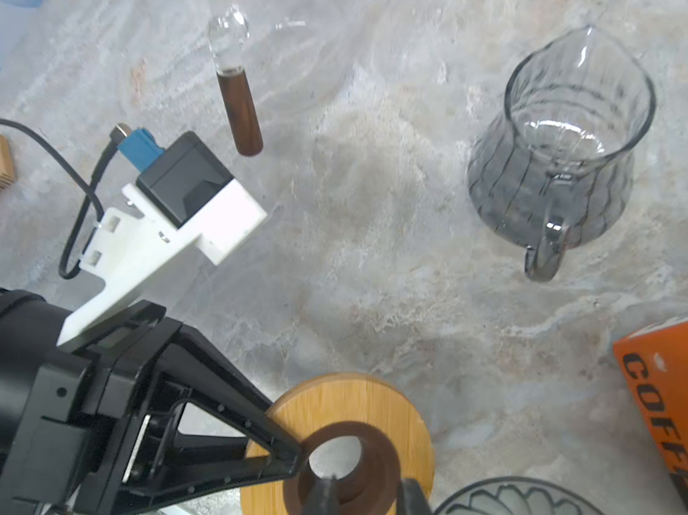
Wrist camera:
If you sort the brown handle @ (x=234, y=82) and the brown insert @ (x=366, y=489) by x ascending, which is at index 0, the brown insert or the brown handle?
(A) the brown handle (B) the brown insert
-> (A) the brown handle
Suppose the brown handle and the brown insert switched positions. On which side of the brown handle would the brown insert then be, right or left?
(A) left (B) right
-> (A) left
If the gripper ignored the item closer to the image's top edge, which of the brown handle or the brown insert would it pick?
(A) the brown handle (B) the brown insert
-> (B) the brown insert
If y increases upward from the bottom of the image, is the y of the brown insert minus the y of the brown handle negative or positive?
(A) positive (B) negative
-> (B) negative
